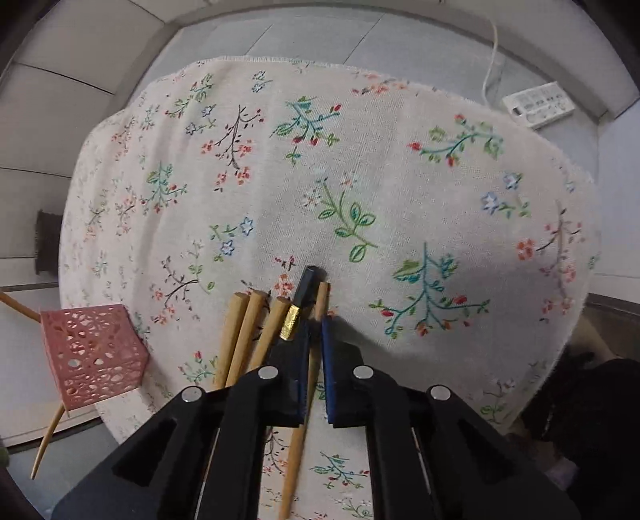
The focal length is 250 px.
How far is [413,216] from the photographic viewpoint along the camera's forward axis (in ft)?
0.354

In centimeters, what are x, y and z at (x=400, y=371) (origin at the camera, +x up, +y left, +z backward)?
(-5.4, -4.3, -11.1)

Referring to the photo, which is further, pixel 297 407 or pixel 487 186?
pixel 487 186

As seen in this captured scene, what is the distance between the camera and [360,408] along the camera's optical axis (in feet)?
0.222

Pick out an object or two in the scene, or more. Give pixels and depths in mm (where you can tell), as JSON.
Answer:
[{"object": "floral cloth", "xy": [400, 180], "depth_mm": 109}, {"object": "floral tablecloth", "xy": [360, 180], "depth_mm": 116}, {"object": "chopstick", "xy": [316, 352]}]

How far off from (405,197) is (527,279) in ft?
0.249

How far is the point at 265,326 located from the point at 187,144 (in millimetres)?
147

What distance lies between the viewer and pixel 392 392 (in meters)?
0.067

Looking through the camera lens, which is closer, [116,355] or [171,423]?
[171,423]

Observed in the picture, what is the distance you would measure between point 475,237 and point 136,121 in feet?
1.104

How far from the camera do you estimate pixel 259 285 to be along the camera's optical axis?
137mm

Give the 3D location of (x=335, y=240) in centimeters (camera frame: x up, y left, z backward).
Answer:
(1.2, -1.0, -12.2)

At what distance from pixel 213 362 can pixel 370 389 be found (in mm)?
123

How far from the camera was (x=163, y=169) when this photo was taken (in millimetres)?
164

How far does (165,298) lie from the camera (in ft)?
0.543

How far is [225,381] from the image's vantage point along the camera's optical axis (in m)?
0.143

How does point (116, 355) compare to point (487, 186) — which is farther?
point (116, 355)

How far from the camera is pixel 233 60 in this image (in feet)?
0.460
